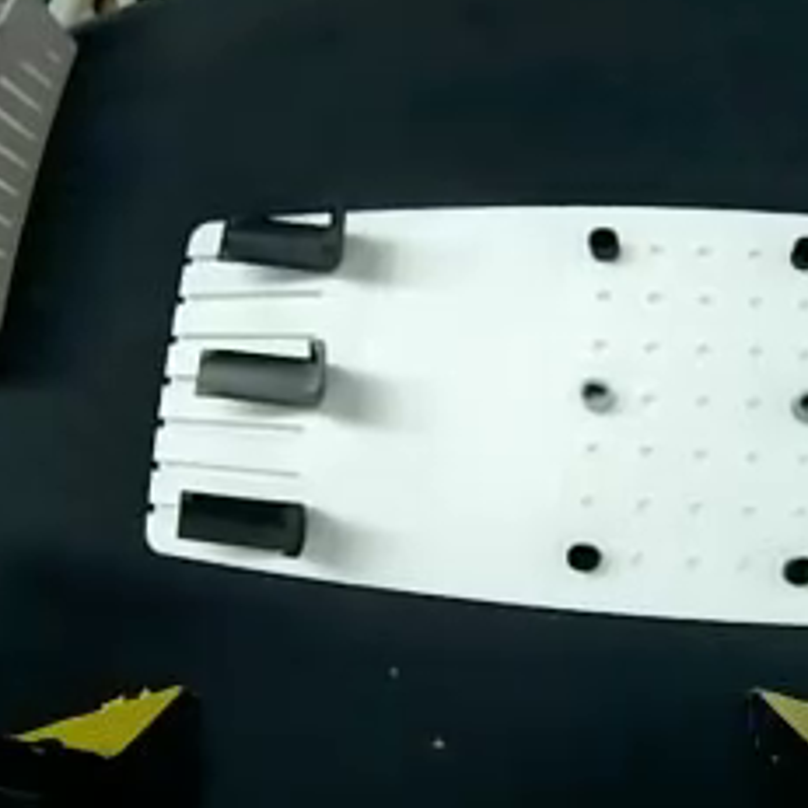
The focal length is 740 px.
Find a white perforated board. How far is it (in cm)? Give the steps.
Position in the image: (452, 463)
Endpoints: (495, 600), (519, 209)
Size in the image = √((519 − 495)² + (600 − 209)²) = 392 px
Actual size ≈ 15.8 cm
Depth = focal length × actual size / size in the image = 740 × 15.8 / 392 = 29.8 cm
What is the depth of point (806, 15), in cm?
28.6
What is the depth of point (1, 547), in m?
0.35
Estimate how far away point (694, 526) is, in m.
0.26
